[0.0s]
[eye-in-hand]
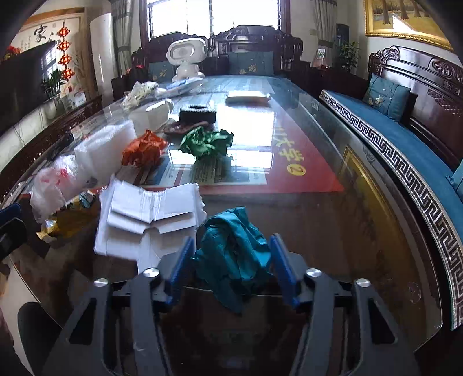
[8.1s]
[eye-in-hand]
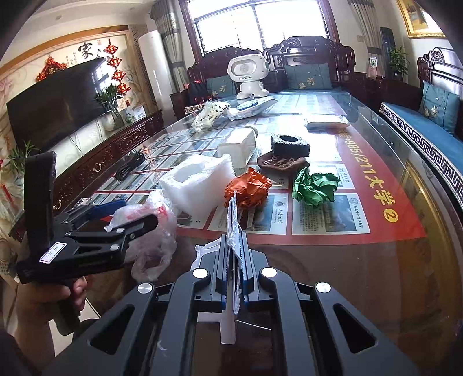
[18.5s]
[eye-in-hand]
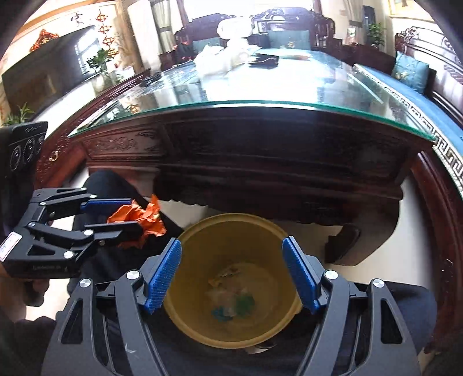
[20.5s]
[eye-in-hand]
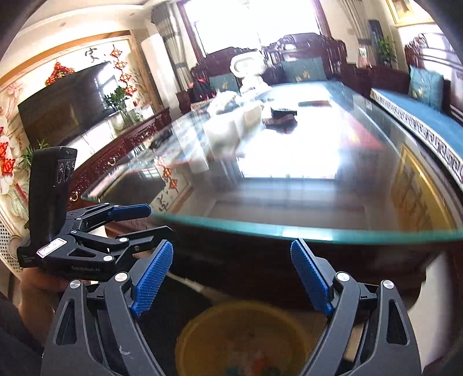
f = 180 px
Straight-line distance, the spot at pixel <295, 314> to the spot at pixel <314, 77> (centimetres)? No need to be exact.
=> 227 cm.
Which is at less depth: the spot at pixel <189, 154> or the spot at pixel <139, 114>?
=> The spot at pixel <189, 154>.
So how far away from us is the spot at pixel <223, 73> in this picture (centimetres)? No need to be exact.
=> 210 cm.
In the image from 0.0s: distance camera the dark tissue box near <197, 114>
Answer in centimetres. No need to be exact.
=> 29 cm.
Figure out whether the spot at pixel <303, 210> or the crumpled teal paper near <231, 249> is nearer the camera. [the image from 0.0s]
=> The crumpled teal paper near <231, 249>.
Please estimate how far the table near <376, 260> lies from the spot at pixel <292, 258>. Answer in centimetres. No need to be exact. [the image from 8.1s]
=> 10 cm.
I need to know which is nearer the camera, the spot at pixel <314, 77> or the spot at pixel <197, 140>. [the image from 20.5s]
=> The spot at pixel <197, 140>.
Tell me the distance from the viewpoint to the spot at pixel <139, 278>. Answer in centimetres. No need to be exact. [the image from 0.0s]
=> 7 cm.
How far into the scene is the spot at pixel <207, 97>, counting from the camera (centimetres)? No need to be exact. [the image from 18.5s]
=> 26 cm.
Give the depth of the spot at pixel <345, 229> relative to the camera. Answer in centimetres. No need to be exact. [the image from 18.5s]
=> 38 cm.
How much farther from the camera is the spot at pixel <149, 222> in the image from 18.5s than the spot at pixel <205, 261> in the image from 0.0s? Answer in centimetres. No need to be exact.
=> 5 cm.
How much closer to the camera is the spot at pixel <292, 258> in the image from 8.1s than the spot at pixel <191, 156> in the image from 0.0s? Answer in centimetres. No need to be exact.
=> 7 cm.
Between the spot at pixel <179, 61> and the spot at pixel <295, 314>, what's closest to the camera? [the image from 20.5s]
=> The spot at pixel <295, 314>.
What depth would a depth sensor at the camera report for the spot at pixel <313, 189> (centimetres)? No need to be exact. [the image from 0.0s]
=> 19 cm.
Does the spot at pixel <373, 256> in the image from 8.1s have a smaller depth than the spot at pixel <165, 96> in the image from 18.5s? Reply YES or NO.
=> YES.
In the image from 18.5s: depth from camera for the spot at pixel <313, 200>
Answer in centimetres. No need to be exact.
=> 32 cm.
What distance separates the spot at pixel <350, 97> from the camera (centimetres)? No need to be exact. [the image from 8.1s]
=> 73 cm.
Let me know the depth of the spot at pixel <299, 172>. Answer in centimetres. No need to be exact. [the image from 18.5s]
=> 29 cm.
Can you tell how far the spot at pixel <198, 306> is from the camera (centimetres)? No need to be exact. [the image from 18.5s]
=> 42 cm.
